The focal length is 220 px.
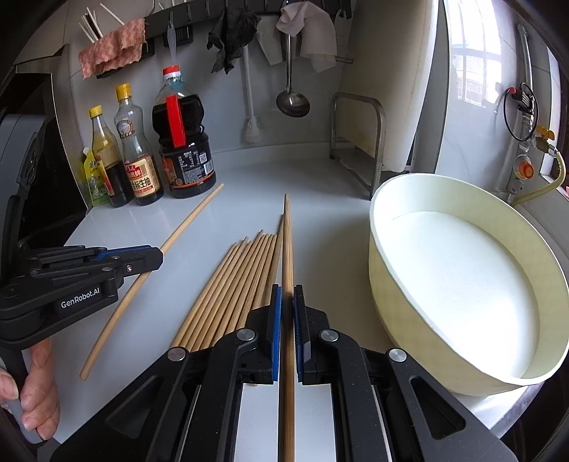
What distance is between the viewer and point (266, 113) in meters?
0.432

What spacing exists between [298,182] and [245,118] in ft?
0.673

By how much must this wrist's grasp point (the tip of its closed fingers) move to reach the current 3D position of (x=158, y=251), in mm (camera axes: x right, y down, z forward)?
(-106, -29, 30)

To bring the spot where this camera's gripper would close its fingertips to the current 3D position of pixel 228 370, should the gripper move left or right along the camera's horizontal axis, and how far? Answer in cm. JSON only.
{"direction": "left", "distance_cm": 1.9}

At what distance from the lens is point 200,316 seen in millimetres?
197

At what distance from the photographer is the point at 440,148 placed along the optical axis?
25.7 centimetres

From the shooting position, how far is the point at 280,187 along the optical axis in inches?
15.50

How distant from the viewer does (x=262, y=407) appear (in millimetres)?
135

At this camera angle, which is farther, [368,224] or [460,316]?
[368,224]

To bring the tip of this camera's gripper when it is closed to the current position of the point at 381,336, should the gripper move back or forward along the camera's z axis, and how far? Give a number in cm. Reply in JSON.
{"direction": "forward", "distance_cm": 4.6}

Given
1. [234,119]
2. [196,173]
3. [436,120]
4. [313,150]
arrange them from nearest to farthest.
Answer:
1. [436,120]
2. [196,173]
3. [234,119]
4. [313,150]

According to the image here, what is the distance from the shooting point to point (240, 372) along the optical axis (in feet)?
0.215

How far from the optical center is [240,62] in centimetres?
34.2

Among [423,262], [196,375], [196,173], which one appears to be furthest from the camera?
[196,173]

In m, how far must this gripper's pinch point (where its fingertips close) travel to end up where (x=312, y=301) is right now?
0.089

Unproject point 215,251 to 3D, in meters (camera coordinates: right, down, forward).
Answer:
(-0.091, 0.012, 0.273)

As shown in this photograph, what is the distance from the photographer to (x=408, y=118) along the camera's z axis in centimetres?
22.6

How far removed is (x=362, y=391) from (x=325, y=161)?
0.502 meters

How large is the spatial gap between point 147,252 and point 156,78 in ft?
1.488

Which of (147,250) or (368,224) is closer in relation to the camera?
(147,250)

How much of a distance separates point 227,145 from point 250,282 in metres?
0.375

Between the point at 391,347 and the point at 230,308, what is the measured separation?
0.157 metres

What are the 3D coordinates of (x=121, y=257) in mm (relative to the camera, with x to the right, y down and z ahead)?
(-113, 11, 120)

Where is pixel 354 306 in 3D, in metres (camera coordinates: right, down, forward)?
(0.067, 0.063, 0.203)

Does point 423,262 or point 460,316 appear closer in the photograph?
point 460,316

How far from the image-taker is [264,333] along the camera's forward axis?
83 mm

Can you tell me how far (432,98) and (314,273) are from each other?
322mm
